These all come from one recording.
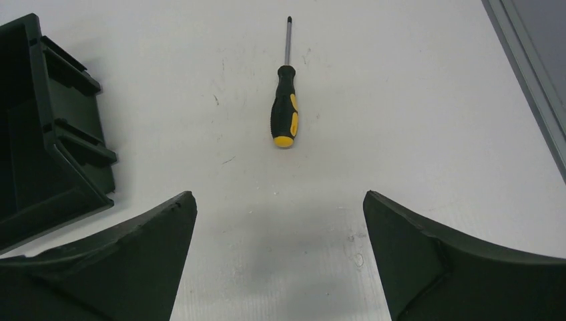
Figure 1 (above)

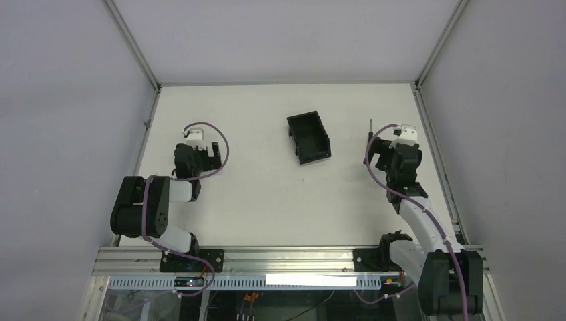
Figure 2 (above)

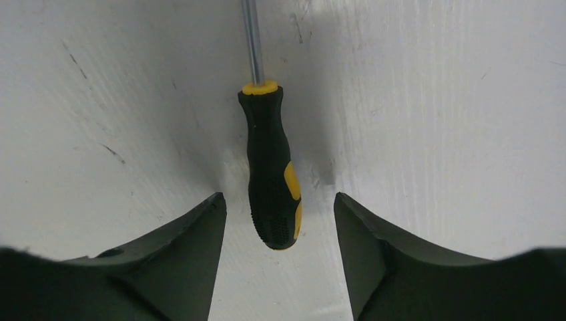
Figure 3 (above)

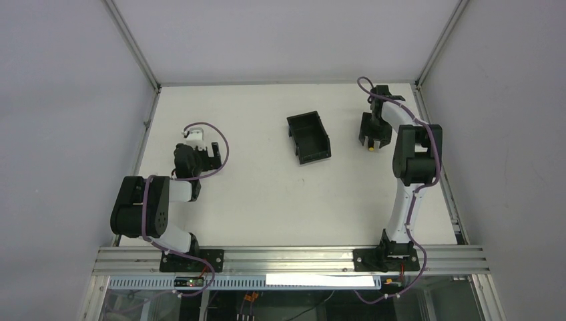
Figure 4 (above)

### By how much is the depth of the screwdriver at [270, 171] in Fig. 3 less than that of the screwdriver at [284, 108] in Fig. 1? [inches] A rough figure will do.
5 in

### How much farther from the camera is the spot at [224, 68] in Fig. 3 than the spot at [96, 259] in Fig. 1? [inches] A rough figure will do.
2 in

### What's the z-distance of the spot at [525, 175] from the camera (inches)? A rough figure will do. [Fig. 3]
7 in

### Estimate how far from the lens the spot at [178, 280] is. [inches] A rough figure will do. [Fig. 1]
5 in

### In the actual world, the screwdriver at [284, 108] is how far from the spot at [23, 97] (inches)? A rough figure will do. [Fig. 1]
11 in

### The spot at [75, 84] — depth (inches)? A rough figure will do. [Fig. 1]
11 in

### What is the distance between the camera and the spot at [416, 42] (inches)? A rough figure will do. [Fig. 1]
12 in

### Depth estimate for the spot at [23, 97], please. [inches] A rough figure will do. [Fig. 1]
12 in

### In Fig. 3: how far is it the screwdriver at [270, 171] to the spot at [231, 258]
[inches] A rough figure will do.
3 in

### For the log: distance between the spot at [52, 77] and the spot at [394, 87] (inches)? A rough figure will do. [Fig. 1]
12 in

